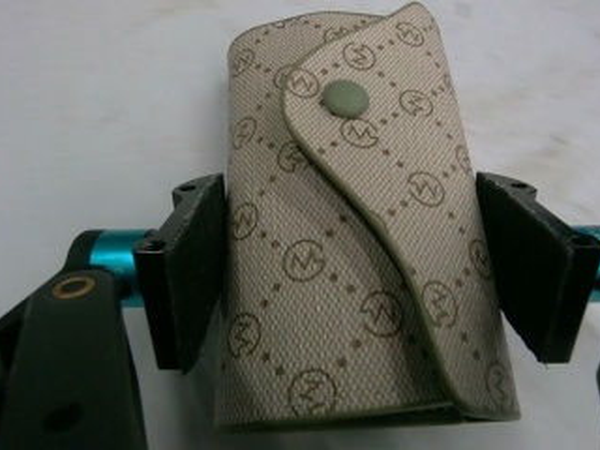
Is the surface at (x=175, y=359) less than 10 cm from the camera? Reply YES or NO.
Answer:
YES
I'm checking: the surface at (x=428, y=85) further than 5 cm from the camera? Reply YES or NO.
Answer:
YES
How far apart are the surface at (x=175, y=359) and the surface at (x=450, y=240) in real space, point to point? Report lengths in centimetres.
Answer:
Straight line: 5.5 cm.
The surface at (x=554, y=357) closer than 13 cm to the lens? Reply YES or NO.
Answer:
YES
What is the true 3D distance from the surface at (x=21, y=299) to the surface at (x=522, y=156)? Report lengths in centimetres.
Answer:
Roughly 14.5 cm.
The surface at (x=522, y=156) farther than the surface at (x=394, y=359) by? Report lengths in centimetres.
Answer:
Around 5.6 cm deeper.
